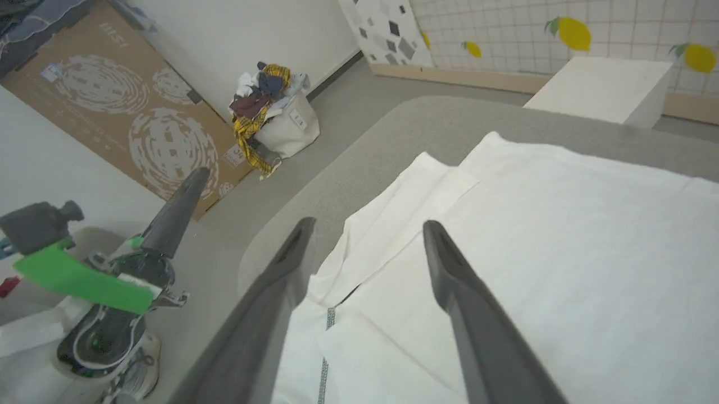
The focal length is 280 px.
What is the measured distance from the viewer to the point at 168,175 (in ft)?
4.950

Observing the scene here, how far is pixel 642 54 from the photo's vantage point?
59.8 centimetres

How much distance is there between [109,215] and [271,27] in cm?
144.2

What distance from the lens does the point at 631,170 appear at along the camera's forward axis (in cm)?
25.7

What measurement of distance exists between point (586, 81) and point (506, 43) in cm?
30.4

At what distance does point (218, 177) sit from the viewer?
1.650m

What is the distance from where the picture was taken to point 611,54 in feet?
2.135

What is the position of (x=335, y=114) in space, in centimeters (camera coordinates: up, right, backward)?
(50.9, -14.2, -164.1)

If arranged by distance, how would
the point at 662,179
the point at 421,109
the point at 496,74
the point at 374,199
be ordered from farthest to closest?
the point at 496,74 → the point at 421,109 → the point at 374,199 → the point at 662,179

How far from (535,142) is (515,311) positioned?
0.220 metres

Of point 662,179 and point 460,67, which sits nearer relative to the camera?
point 662,179

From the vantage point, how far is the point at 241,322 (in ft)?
0.215

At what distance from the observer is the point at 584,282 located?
214mm

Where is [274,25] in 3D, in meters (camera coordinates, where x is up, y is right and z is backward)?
(1.072, -0.522, -1.669)

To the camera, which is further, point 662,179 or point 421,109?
point 421,109

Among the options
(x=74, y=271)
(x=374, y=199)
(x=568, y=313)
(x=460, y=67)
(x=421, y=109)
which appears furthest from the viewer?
(x=460, y=67)

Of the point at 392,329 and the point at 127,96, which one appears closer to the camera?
the point at 392,329

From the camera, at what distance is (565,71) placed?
2.319 ft

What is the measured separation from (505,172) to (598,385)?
215mm

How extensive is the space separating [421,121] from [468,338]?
1.594ft

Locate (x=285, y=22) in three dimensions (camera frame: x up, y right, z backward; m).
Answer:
(1.102, -0.459, -1.689)

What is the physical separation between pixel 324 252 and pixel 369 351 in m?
0.154

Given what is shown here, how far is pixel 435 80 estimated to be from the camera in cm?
126.8
